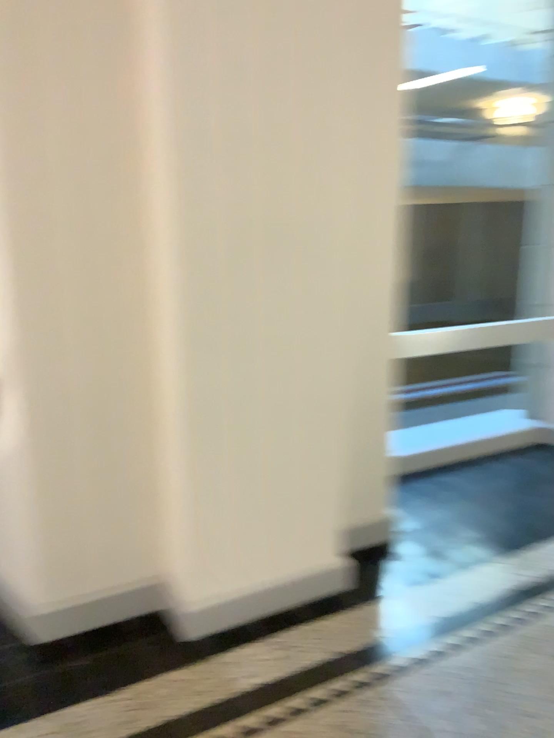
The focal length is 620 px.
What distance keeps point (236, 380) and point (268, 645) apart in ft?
3.14

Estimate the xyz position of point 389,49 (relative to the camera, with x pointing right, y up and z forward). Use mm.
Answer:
(470, 1343, 2602)

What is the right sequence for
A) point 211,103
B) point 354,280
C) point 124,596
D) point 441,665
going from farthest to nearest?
point 354,280 > point 124,596 > point 441,665 > point 211,103

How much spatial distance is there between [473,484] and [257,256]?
2161 millimetres

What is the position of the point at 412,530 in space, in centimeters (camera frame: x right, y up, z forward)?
(66, -81, 304)

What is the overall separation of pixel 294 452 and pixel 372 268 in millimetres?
913

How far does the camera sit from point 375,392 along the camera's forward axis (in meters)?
2.87

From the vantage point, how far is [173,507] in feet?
7.21

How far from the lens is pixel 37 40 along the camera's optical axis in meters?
1.89

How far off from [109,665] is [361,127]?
2.24 meters

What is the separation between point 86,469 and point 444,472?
2.28 metres

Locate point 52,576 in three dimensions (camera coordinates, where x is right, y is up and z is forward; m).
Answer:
(-0.82, -0.77, 2.25)

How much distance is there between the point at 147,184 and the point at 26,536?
1.31 meters

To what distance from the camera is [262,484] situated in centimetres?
233

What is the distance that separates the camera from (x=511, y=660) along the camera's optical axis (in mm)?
2139

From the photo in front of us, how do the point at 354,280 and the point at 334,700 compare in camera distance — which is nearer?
the point at 334,700

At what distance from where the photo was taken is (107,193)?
82.0 inches

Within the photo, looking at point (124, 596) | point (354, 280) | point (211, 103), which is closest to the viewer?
point (211, 103)

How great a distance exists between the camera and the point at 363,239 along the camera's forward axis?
265cm

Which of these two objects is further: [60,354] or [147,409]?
[147,409]

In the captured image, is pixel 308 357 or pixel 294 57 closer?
pixel 294 57

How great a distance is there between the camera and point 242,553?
2.34m

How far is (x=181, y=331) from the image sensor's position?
2.05 m
